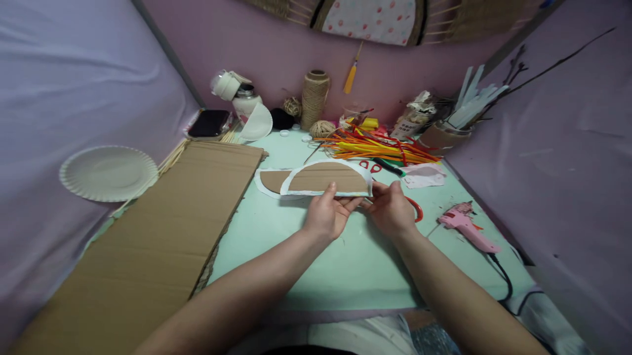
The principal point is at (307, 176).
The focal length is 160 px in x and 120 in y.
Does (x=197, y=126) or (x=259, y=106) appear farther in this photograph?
(x=197, y=126)

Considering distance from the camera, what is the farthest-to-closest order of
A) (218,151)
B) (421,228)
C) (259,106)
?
(259,106) > (218,151) > (421,228)

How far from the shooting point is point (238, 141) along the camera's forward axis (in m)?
0.46

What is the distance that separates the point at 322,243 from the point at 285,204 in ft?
0.45

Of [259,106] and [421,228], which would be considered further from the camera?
[259,106]

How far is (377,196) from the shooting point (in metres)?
0.31

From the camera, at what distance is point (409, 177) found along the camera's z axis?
424mm

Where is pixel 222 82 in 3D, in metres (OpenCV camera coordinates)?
(-0.197, -0.289, 0.359)

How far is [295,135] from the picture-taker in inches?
19.52

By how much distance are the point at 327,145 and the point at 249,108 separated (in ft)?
0.84

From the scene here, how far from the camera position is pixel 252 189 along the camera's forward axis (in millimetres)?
358

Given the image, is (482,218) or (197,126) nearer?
(482,218)

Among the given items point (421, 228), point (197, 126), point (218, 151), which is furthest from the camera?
point (197, 126)

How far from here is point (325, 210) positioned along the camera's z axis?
0.25m

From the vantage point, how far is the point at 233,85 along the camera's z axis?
0.37 metres

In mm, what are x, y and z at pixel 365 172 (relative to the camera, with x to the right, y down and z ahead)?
(108, -12, 294)

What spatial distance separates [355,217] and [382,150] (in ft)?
0.84

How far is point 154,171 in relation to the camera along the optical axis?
342 millimetres

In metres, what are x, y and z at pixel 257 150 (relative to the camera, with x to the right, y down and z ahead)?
(-0.130, -0.092, 0.400)

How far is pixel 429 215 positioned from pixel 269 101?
571mm

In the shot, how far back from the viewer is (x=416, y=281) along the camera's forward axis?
25.4 cm

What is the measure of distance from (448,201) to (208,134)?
699 mm

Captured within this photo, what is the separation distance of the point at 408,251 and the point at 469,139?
1.354 feet
